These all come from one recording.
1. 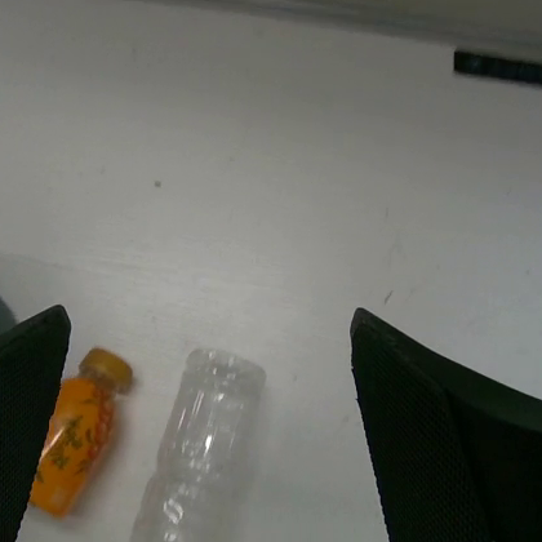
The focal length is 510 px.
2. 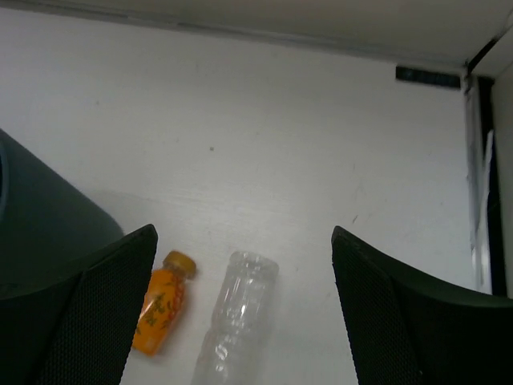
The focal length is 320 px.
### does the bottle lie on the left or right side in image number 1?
left

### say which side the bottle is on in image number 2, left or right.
left

